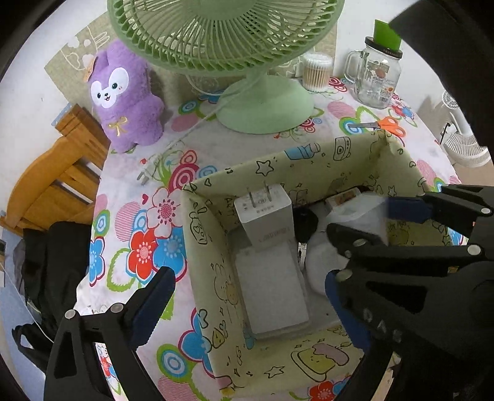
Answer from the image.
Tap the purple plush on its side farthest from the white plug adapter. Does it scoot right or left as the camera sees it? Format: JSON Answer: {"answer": "right"}
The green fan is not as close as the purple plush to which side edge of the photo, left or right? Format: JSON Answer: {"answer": "left"}
